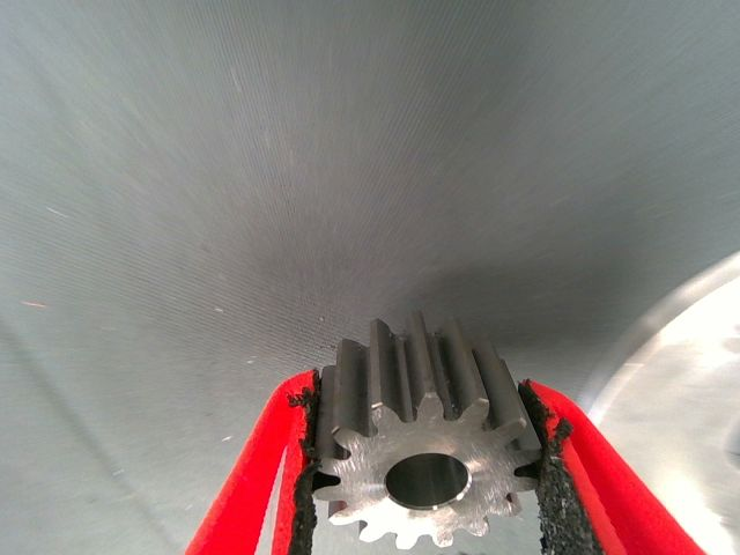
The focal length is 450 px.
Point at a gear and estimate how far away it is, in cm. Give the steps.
Pixel: (424, 434)
Endpoints: (317, 429), (534, 434)
Span in the image = sqrt((534 - 317)**2 + (434 - 429)**2) = 217 px
Real span ~ 3.8 cm
Depth = focal length * real span / span in the image = 450 * 3.8 / 217 = 7.9 cm
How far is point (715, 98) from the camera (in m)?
0.086
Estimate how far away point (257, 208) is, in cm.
9.8
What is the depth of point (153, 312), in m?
0.113
